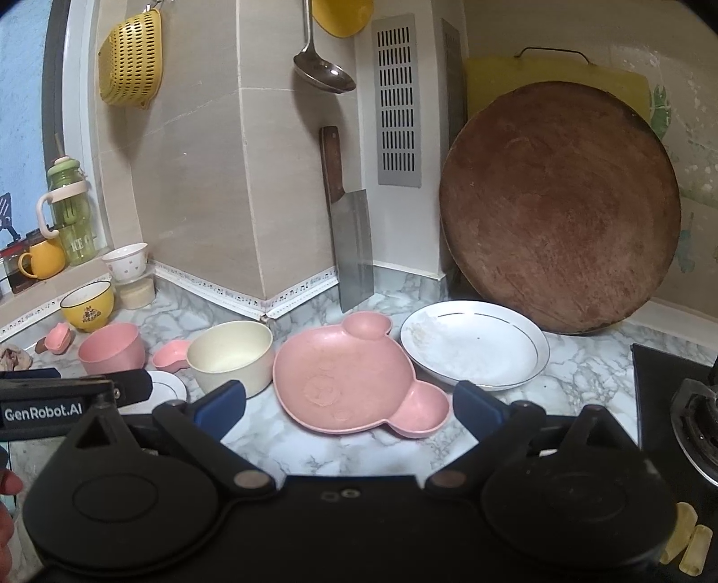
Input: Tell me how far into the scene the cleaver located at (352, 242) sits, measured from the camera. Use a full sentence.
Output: In this image, the depth of the cleaver located at (352, 242) is roughly 53.3 centimetres.
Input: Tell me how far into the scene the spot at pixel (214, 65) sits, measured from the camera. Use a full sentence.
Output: In this image, the depth of the spot at pixel (214, 65) is roughly 31.7 centimetres.
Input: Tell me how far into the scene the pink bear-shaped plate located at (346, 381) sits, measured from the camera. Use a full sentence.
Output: In this image, the depth of the pink bear-shaped plate located at (346, 381) is roughly 38.9 centimetres.
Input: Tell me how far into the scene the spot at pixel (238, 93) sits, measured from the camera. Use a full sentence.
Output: In this image, the depth of the spot at pixel (238, 93) is roughly 31.6 centimetres.
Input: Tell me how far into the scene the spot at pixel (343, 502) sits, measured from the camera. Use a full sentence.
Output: In this image, the depth of the spot at pixel (343, 502) is roughly 5.1 centimetres.
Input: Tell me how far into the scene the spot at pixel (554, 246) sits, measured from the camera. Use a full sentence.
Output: In this image, the depth of the spot at pixel (554, 246) is roughly 39.9 centimetres.
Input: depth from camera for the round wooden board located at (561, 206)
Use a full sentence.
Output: The estimated depth of the round wooden board located at (561, 206) from the camera is 37.0 centimetres.
